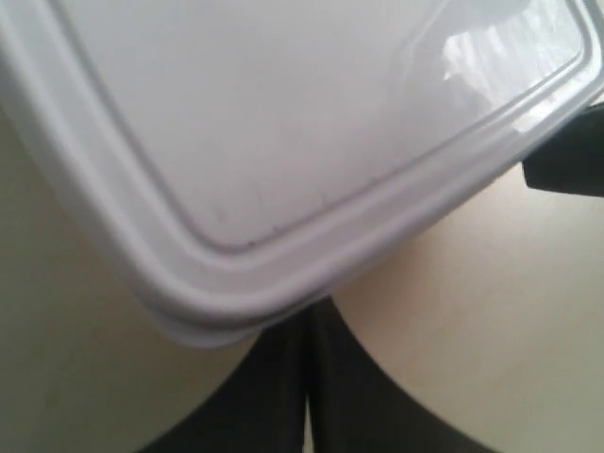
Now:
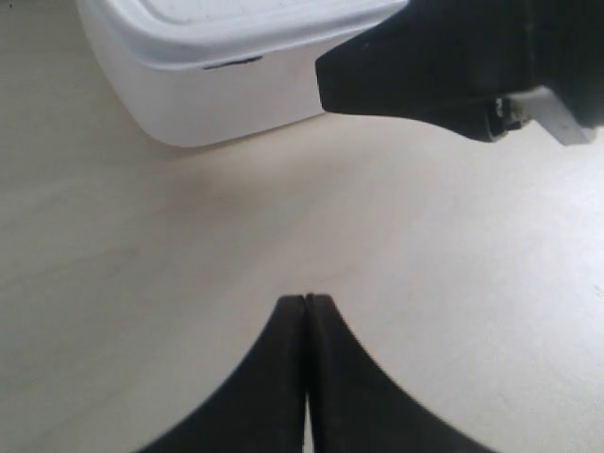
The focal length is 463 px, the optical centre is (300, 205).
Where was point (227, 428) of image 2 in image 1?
on the gripper
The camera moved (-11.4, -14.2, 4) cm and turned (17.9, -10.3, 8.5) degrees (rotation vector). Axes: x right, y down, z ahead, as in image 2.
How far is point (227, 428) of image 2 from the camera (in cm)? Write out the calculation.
Same point in image 1: it moves with the camera, so can't triangulate
Depth by eye ~ 6.3 cm
